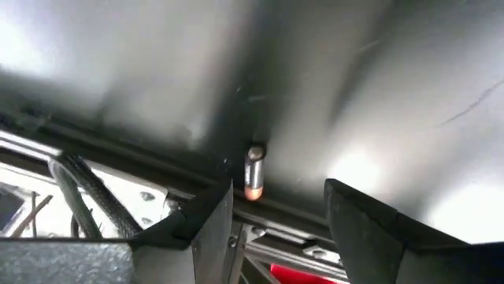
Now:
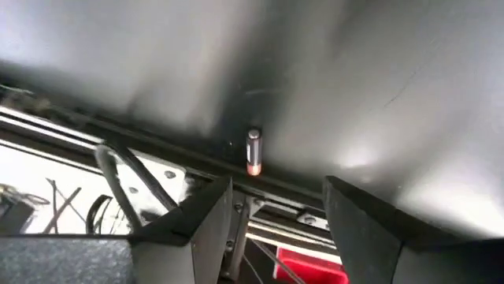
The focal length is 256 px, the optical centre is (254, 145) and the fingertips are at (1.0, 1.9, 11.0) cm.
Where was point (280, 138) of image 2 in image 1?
[286, 157]
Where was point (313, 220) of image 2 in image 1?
[324, 254]
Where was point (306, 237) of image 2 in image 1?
[311, 265]
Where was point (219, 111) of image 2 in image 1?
[211, 120]
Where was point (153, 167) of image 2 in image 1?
[125, 187]
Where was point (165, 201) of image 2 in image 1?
[134, 230]
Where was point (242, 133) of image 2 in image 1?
[241, 149]
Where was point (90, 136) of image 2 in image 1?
[43, 145]
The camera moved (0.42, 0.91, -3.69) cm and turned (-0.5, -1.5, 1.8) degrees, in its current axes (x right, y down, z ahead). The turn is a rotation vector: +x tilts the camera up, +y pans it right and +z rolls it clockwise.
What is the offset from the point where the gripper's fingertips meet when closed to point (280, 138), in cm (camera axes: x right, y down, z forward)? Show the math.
Same point in image 1: (286, 157)
Lens distortion: small
Without the rotation = (286, 157) rotated by (0.5, 1.5, -1.8) degrees = (293, 154)
Shift in y = 154 - 138 = 16 px
Pixels from centre = 154 - 145 = 9 px
Depth = (focal length * move down - pixels from centre * move ahead) / shift = (256 * 0.91 - 9 * (-3.69)) / 16 = (232.96 - (-33.21)) / 16 = 266.17 / 16 = 16.6 cm
Right of the camera = (x - centre x) * depth / focal length = (280 - 254) * 16.6 / 256 = 1.7 cm
Down from the camera = (y - centre y) * depth / focal length = (138 - 145) * 16.6 / 256 = -0.5 cm
Offset = (right, down, depth) - fingertips = (1.7, -0.5, 16.6) - (1.0, 1.9, 11.0) = (0.7, -2.4, 5.6) cm
Between the fingers? no
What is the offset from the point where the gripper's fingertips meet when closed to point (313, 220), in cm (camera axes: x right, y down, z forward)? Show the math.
Same point in image 1: (324, 254)
Lens distortion: small
Without the rotation = (324, 254) rotated by (0.5, 1.5, -1.8) degrees = (334, 250)
Shift in y = 250 - 220 = 30 px
Pixels from centre = 250 - 145 = 105 px
Depth = (focal length * move down - pixels from centre * move ahead) / shift = (256 * 0.91 - 105 * (-3.69)) / 30 = (232.96 - (-387.45)) / 30 = 620.41 / 30 = 20.7 cm
Right of the camera = (x - centre x) * depth / focal length = (313 - 254) * 20.7 / 256 = 4.8 cm
Down from the camera = (y - centre y) * depth / focal length = (220 - 145) * 20.7 / 256 = 6.1 cm
Offset = (right, down, depth) - fingertips = (4.8, 6.1, 20.7) - (1.0, 1.9, 11.0) = (3.8, 4.2, 9.7) cm
Between the fingers? no
